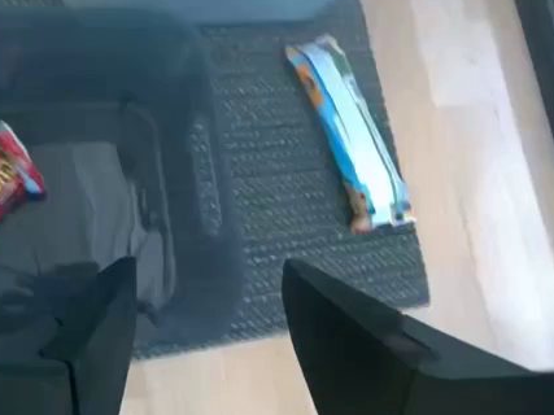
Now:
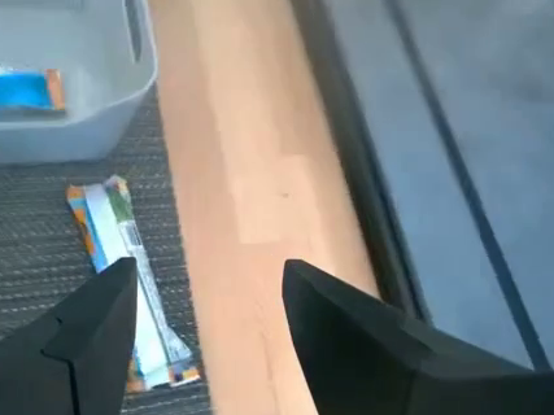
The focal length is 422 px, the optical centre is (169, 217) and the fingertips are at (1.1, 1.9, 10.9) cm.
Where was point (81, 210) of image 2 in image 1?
[303, 66]
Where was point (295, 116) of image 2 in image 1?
out of view
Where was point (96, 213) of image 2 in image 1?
[320, 68]
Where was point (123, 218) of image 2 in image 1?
[345, 73]
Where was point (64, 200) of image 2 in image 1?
[281, 58]
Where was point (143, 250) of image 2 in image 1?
[365, 103]
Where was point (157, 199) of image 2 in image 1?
[359, 60]
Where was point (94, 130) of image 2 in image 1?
out of view
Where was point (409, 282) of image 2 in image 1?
out of view
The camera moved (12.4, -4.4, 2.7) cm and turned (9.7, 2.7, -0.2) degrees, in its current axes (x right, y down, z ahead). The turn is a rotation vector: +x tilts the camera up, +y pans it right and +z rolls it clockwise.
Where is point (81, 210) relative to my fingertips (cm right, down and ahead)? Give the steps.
Same point in image 1: (303, 66)
Lens distortion: small
Without the rotation = (303, 66) rotated by (-9.7, -2.7, 0.2) degrees = (276, 145)
Parallax in x = 276 − 81 = 195 px
Pixels from centre = 276 − 169 = 107 px
Depth = (focal length × move right − pixels from centre × move ahead) / parallax = (422 × 12.4 − 107 × 2.7) / 195 = (5232.8 − 288.9) / 195 = 4943.9 / 195 = 25.4 cm
Right of the camera = (x − centre x) × depth / focal length = (81 − 169) × 25.4 / 422 = -5.3 cm
Down from the camera = (y − centre y) × depth / focal length = (210 − 217) × 25.4 / 422 = -0.4 cm
From the fingertips = (right, down, depth) − fingertips = (-5.3, -0.4, 25.4) − (1.1, 1.9, 10.9) = (-6.4, -2.3, 14.5) cm
Between the fingers? no
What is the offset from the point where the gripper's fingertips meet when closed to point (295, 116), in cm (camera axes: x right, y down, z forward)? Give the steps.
Same point in image 1: out of view, so can't triangulate
Depth ≈ 33.1 cm
Right of the camera = (x − centre x) × depth / focal length = (295 − 169) × 33.1 / 422 = 9.9 cm
Down from the camera = (y − centre y) × depth / focal length = (116 − 217) × 33.1 / 422 = -7.9 cm
From the fingertips = (right, down, depth) − fingertips = (9.9, -7.9, 33.1) − (1.1, 1.9, 10.9) = (8.8, -9.8, 22.2) cm
Between the fingers? no
